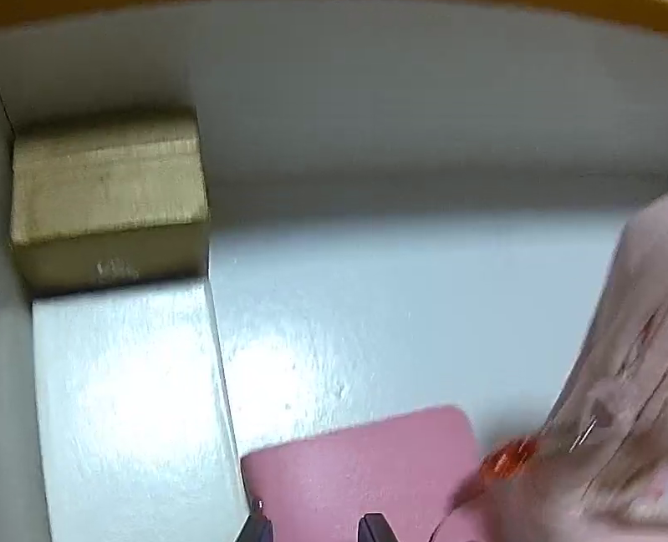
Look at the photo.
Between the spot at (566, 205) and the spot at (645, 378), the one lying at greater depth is the spot at (566, 205).
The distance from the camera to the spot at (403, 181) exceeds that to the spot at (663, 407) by 11.8 centimeters.
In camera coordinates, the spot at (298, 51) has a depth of 19.5 centimeters.
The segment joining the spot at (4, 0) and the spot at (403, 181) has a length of 16.4 centimeters.
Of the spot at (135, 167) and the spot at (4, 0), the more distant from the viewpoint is the spot at (135, 167).
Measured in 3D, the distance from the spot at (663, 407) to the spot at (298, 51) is 15.0 centimeters.
